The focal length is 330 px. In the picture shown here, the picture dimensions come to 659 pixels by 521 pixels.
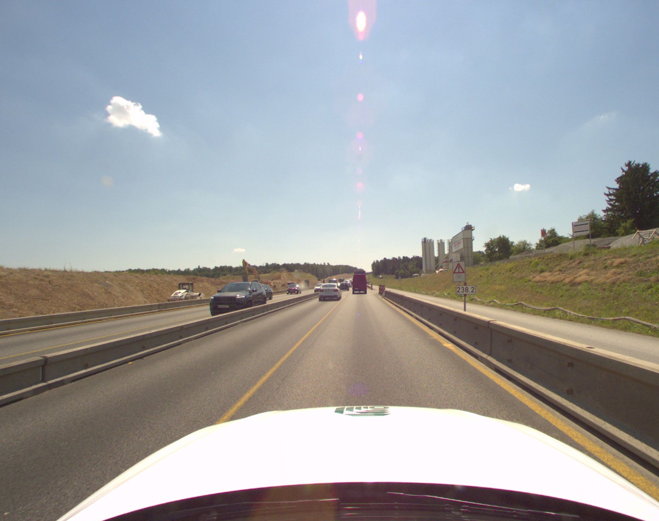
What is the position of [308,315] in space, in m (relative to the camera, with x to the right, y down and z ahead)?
(-0.91, 2.59, 15.76)

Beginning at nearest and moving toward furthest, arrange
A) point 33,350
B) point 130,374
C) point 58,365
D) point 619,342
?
point 58,365, point 130,374, point 619,342, point 33,350

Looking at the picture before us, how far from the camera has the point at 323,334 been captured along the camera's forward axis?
9669 mm

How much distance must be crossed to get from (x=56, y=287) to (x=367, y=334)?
52051 mm

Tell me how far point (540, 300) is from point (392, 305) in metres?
9.38

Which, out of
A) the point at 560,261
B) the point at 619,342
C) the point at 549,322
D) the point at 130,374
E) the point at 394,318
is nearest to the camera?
the point at 130,374

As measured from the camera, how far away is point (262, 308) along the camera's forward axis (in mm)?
16327

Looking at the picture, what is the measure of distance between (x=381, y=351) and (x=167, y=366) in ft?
13.9

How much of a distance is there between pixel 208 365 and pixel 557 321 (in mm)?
11700

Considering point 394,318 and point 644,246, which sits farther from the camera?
point 644,246

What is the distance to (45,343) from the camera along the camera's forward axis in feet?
31.9

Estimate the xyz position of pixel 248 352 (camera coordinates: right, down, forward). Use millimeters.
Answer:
(-1773, 2041, 7541)

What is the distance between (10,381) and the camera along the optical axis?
15.6 ft

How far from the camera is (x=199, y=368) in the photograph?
624 centimetres

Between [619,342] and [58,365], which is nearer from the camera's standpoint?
[58,365]

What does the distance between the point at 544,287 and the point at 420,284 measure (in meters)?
44.1

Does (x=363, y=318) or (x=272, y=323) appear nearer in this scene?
(x=272, y=323)

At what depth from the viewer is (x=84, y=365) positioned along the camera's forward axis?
5.90 metres

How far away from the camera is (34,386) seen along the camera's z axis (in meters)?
5.04

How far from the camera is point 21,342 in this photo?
33.7ft

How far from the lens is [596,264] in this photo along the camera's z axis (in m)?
20.6

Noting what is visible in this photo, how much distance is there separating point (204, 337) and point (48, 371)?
15.5ft

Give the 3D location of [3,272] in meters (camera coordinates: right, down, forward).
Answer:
(-38.80, 1.60, 43.49)
